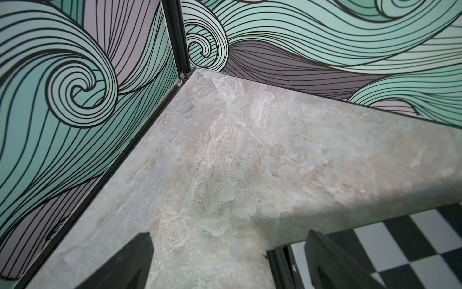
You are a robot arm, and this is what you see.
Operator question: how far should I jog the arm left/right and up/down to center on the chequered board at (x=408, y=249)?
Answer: Lining up the fingers on the chequered board at (x=408, y=249) means moving them 7.8 inches to the right and 3.4 inches down.
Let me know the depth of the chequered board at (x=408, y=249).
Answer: The depth of the chequered board at (x=408, y=249) is 7.0 inches.
